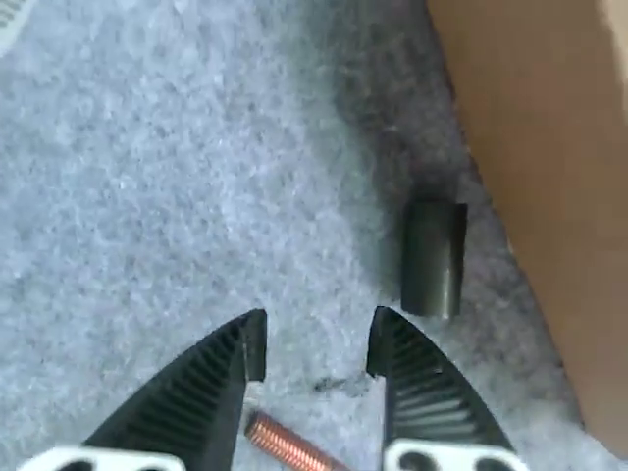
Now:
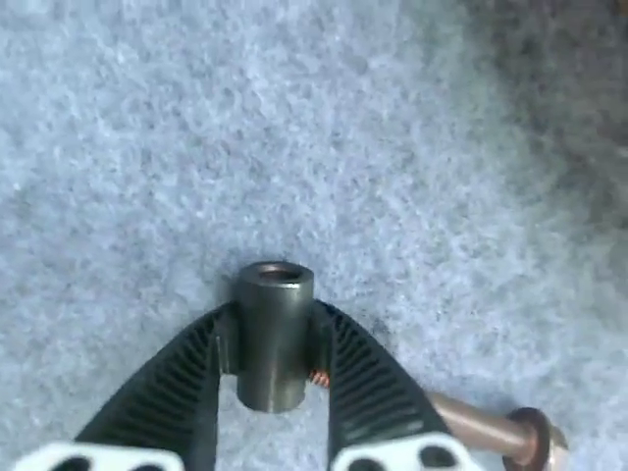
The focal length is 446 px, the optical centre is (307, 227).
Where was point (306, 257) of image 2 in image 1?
hidden
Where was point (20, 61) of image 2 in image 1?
[40, 177]
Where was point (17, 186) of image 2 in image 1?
[17, 275]
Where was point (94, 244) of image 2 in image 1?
[73, 328]
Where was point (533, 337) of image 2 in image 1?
hidden
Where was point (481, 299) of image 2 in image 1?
hidden
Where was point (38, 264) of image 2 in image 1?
[22, 341]
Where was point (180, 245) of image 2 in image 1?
[146, 335]
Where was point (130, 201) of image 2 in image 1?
[110, 295]
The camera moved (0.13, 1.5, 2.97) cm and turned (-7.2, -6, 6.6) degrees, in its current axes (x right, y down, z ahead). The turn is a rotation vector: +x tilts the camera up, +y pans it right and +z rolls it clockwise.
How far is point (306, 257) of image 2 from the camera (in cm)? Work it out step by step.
Same point in image 1: hidden, so can't triangulate
Estimated depth ~ 11.6 cm
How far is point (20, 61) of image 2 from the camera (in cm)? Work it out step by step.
Same point in image 1: (40, 177)
Lens distortion: small
With the camera's turn undone = (40, 177) rotated by (7.2, 6, -6.6) degrees = (89, 151)
Disparity in y = 151 - 61 = 90 px
Pixels from centre = 151 - 227 = -76 px
Depth = (focal length * move down - pixels from centre * move ahead) / disparity = (446 * 1.5 - (-76) * 2.97) / 90 = (669 - (-225.72)) / 90 = 894.72 / 90 = 9.9 cm
